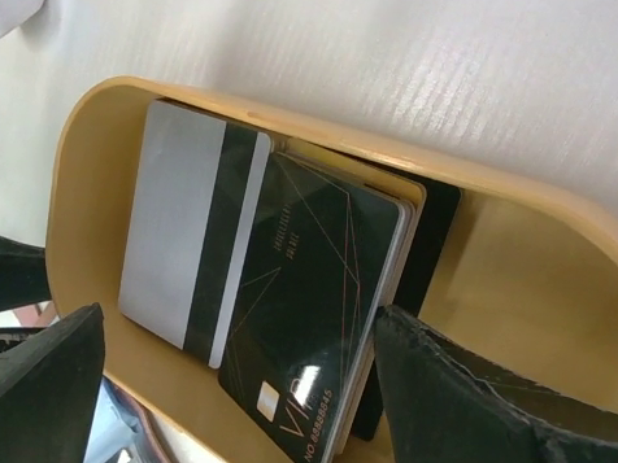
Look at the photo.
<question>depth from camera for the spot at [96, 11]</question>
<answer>237mm</answer>
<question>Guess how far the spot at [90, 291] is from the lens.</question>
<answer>212mm</answer>
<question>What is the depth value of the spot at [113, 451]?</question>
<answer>244mm</answer>
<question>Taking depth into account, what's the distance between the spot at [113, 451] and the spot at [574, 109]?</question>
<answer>224mm</answer>
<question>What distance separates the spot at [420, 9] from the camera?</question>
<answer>165mm</answer>
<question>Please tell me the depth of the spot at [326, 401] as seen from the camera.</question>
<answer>157mm</answer>
